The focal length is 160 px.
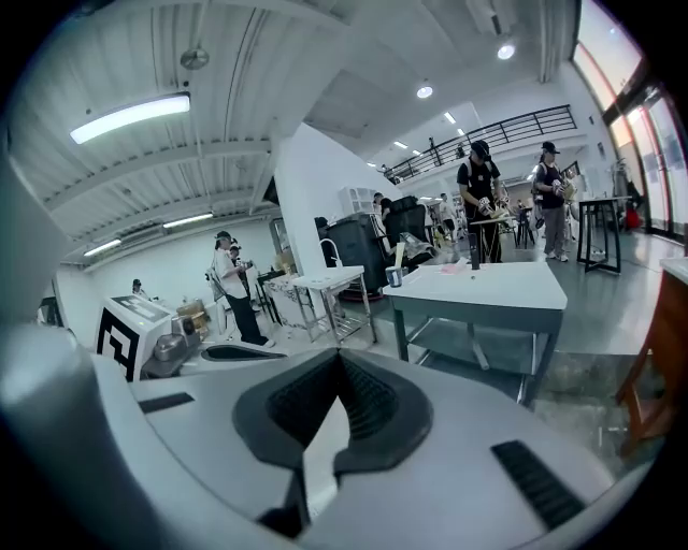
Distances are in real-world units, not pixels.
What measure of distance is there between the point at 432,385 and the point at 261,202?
15.023 ft

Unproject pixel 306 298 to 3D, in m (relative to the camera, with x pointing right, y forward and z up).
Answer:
(-0.490, 2.202, -0.369)

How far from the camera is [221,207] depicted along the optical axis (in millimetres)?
3516

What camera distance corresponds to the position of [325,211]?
9.674 feet

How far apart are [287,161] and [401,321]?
2.17 m

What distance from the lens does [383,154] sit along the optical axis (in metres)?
6.54

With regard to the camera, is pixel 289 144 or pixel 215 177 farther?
pixel 215 177

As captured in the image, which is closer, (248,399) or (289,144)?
(248,399)

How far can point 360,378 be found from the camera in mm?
83

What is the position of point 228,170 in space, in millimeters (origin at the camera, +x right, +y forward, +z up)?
(-2022, 2264, 1800)

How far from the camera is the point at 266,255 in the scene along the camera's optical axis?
4576mm

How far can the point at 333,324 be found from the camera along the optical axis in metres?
1.28

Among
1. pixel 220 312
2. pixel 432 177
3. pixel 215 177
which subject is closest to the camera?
pixel 220 312

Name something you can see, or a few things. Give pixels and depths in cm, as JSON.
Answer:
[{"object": "cup", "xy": [395, 276], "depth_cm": 71.1}]

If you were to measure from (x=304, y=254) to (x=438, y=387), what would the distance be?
2000 millimetres

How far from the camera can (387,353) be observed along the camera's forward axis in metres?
1.39

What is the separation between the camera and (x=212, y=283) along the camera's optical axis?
1.78 metres

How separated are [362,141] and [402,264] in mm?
6930
